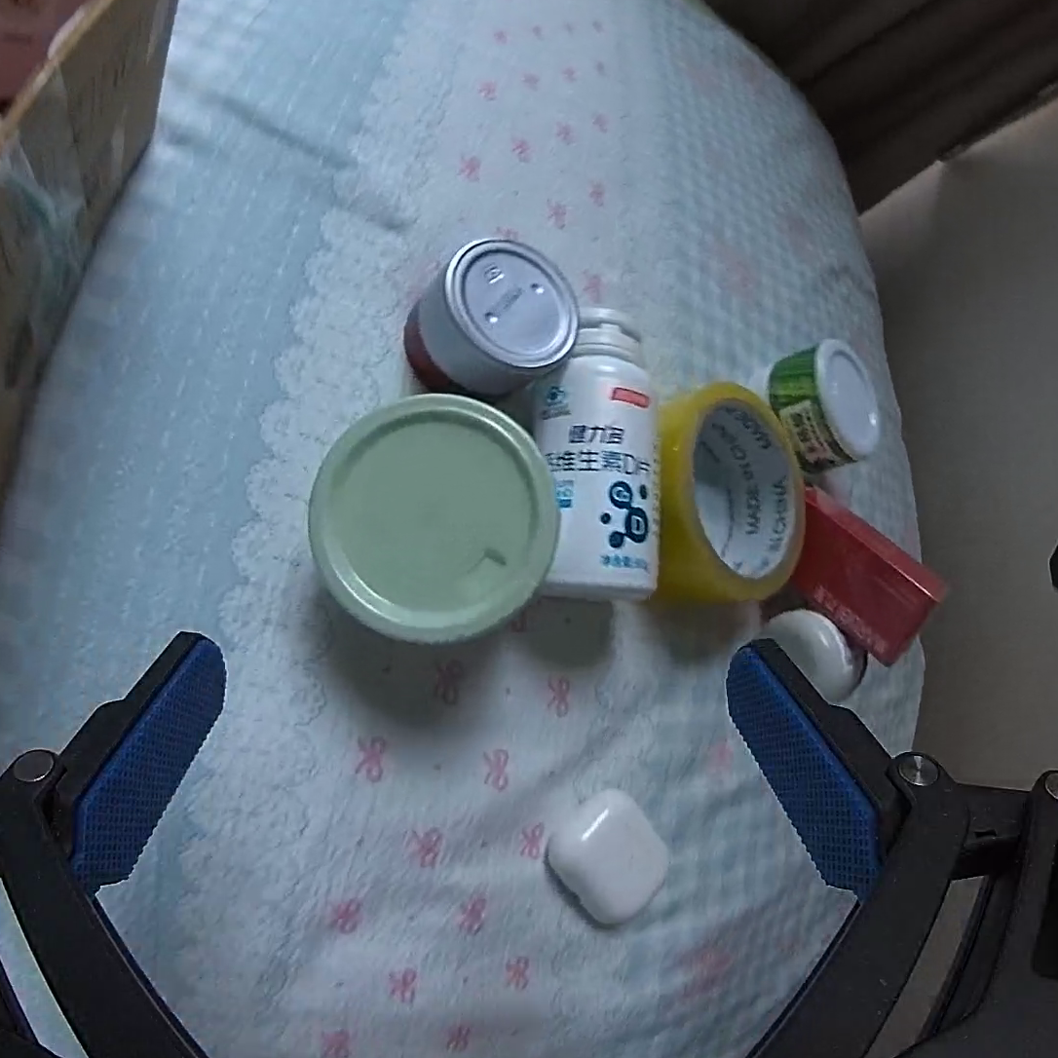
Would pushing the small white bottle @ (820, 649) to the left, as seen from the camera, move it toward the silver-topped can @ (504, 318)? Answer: Yes.
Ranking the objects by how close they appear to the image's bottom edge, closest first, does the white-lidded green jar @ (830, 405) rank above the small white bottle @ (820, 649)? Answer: No.
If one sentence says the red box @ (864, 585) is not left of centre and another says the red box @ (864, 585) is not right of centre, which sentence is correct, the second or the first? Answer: The first.
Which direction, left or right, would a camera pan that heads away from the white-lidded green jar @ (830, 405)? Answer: Left.
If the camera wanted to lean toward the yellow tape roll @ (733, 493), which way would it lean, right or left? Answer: Right.
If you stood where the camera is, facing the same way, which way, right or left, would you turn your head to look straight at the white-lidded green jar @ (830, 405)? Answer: Right.
